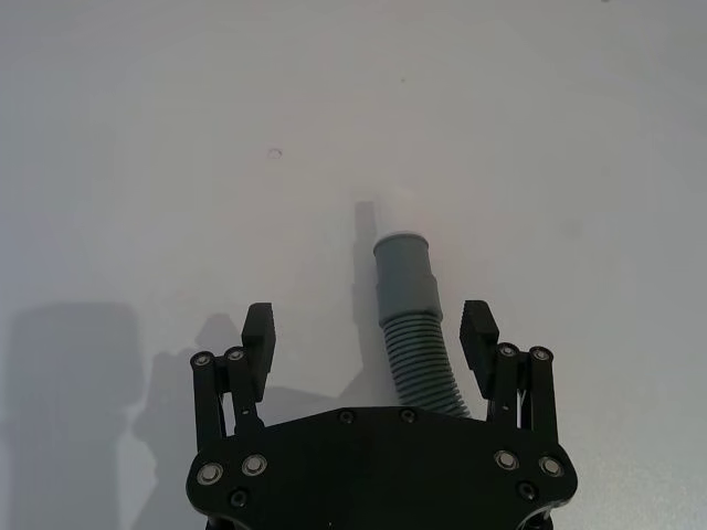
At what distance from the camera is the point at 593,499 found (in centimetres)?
16.9

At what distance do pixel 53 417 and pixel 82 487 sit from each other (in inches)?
1.23

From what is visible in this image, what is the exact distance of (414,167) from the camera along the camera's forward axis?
22.3 cm

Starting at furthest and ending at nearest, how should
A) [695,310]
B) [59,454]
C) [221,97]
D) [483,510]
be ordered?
[221,97] > [695,310] > [59,454] > [483,510]

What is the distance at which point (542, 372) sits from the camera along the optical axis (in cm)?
14.3

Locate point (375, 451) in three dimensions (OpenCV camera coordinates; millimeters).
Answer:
(6, 47, 109)

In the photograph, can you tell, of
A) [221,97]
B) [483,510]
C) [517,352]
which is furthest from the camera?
[221,97]

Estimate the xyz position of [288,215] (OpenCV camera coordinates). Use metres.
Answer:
(-0.032, -0.025, 0.217)

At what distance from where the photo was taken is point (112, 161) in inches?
8.74

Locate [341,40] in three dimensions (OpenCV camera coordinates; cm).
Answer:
(-0.6, -13.4, 25.8)

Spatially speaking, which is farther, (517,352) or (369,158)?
(369,158)

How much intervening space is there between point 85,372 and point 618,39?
34.1 centimetres

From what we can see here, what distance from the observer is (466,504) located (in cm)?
9.6

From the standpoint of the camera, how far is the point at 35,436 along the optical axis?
0.18 metres

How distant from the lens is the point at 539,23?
0.26 m

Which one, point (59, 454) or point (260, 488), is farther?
point (59, 454)

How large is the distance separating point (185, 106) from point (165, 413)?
0.523 feet

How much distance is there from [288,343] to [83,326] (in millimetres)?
93

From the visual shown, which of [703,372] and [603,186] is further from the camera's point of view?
[603,186]

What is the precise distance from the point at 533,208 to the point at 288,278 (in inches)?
4.91

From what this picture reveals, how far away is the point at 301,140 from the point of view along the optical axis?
0.759 ft

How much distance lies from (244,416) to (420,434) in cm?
5.3

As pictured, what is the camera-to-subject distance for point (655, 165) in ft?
0.76
